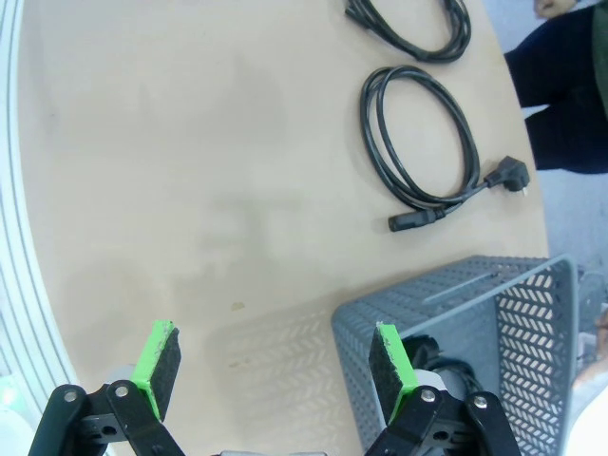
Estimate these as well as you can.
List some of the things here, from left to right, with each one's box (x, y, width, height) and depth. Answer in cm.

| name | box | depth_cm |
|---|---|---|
| gray plastic basket | [332, 256, 246, 200] | 34.2 |
| black power cable | [345, 0, 126, 63] | 31.5 |
| black power cable | [360, 66, 169, 166] | 34.0 |
| black power cable | [402, 335, 82, 61] | 31.3 |

